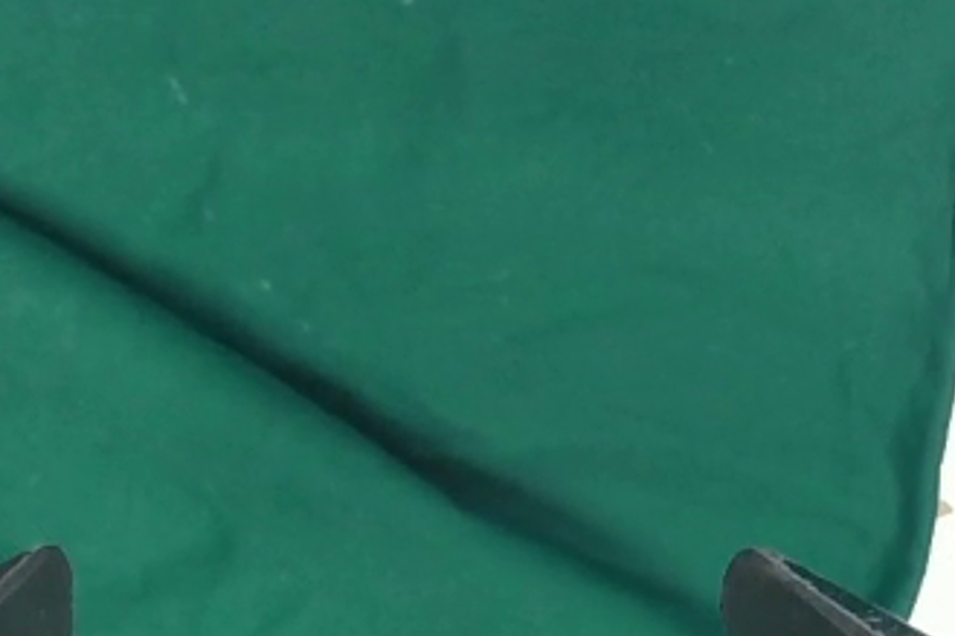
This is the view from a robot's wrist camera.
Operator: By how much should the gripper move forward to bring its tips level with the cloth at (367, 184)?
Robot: 14.2 cm
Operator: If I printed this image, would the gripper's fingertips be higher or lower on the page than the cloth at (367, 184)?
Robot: lower
